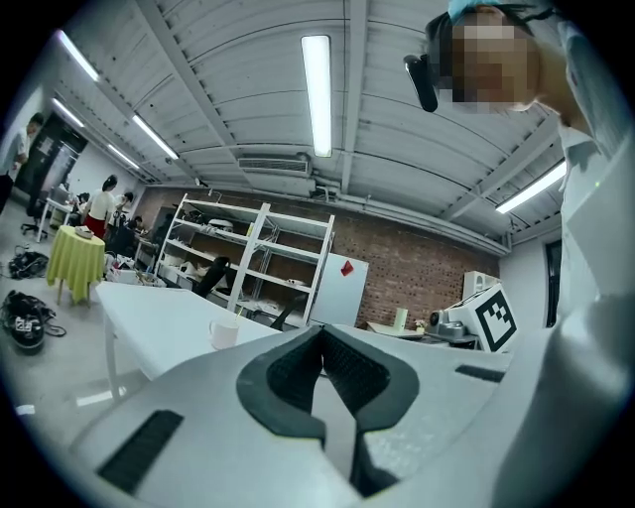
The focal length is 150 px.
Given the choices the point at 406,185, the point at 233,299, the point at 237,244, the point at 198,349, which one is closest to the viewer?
the point at 198,349

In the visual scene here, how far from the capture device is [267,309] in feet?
5.884

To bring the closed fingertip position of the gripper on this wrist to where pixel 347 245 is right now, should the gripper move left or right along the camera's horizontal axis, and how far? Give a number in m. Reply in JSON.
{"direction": "right", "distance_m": 0.491}

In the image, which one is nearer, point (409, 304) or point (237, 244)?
point (409, 304)

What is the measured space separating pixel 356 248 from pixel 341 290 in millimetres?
989

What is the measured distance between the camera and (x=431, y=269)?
2357 mm

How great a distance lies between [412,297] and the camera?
2.278 meters

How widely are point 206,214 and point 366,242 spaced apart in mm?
3317

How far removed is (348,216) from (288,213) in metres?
1.142

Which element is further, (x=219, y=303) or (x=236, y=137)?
(x=219, y=303)

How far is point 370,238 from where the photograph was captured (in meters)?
2.571

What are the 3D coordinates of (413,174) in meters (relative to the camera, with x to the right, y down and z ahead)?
(1.396, -1.150, 1.872)

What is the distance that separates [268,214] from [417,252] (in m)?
2.603

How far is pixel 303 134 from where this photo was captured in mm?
1774

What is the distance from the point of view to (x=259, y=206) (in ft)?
9.502

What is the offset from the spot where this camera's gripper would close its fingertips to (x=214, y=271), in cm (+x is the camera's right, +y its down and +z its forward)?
(-117.3, 16.9, 137.3)

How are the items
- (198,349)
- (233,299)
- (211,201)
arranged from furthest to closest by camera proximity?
1. (211,201)
2. (233,299)
3. (198,349)

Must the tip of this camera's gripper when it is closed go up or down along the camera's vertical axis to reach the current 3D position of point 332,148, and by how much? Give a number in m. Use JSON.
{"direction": "up", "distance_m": 1.497}

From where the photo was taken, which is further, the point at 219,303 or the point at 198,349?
the point at 219,303

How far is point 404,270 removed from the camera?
239.8 centimetres

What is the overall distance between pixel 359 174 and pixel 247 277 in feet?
8.473

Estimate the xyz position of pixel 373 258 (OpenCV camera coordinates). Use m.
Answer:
(0.935, 0.118, 2.486)

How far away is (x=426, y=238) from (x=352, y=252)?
1478mm

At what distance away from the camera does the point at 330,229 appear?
6.341 feet

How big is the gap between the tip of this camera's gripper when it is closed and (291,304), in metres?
1.198

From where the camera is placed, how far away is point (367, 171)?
213.5 centimetres

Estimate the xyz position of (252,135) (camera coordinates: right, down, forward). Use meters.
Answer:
(-1.044, -1.831, 1.905)
